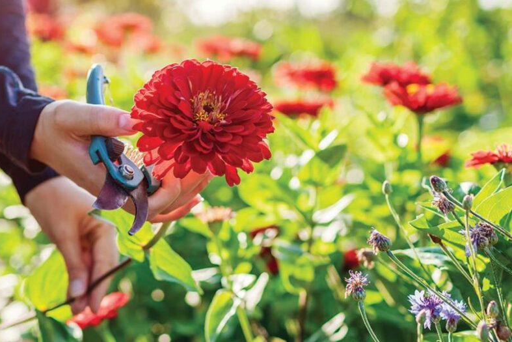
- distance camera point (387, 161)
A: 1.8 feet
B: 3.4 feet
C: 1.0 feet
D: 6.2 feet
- D: 6.2 feet
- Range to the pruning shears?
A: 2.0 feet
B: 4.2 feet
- B: 4.2 feet
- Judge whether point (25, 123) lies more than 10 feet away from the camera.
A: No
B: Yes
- A: No
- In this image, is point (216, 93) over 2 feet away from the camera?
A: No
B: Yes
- B: Yes
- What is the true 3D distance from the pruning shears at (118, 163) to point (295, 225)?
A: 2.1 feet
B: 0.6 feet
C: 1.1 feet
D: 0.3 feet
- A: 2.1 feet
